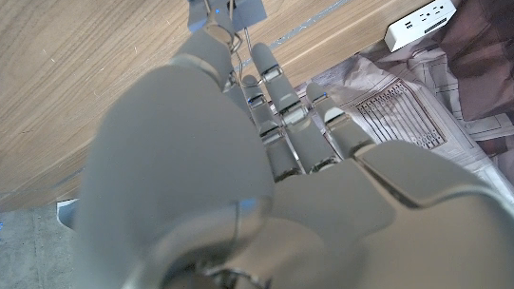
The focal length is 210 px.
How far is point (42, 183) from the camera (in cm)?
62.1
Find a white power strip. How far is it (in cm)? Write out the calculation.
Location: (428, 17)
Opposite edges: (413, 13), (425, 33)
Span in pixels = sqrt((425 - 413)^2 + (33 - 13)^2) = 23 px
Actual span ≈ 6.2 cm
Distance = focal length * actual span / span in pixels = 210 * 6.2 / 23 = 56.6 cm
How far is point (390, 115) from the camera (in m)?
0.567
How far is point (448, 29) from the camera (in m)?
0.578
